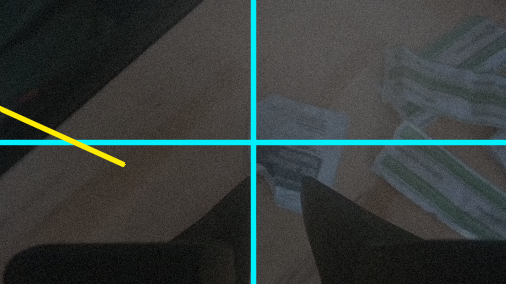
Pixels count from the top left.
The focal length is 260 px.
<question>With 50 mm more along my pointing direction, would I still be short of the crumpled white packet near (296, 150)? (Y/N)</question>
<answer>N</answer>
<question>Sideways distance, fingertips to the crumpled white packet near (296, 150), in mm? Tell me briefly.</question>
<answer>Should be 9 mm right.</answer>
